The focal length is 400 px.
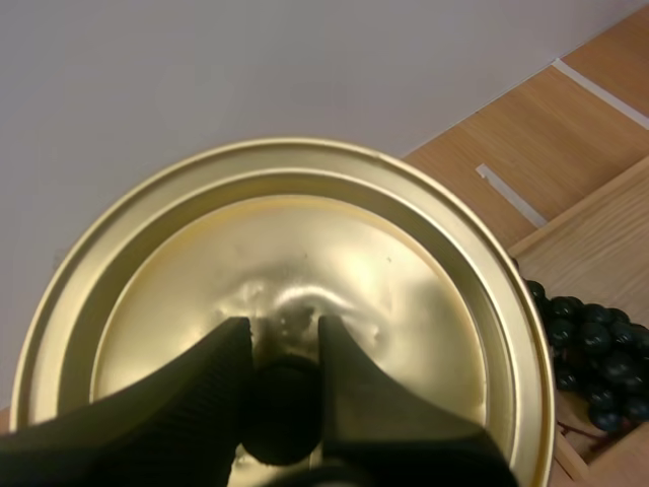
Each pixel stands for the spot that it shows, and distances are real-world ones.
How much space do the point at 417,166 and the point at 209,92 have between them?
0.25 m

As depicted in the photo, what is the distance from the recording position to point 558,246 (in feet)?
1.16

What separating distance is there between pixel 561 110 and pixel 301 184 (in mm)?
402

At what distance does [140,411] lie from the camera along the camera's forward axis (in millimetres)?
67

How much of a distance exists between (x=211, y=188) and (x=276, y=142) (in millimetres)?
29

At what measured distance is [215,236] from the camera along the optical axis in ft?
0.49

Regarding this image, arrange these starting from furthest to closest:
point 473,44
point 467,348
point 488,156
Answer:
point 488,156
point 473,44
point 467,348

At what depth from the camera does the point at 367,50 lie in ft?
0.95

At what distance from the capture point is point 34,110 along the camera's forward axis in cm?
19.5

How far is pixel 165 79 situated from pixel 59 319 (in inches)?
5.77

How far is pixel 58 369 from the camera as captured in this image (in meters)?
0.13

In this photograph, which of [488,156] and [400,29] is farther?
[488,156]

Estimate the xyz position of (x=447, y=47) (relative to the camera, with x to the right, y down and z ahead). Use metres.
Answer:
(0.100, -0.168, 0.337)

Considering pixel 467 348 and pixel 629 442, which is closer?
pixel 467 348

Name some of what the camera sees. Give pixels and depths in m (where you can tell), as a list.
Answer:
- dark knob [282, 405]
- gold lid [406, 265]: 0.148 m
- tray [597, 254]: 0.346 m

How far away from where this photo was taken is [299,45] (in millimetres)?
254

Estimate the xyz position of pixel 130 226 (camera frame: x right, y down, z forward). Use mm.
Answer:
(-73, -6, 142)

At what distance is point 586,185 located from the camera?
385 mm
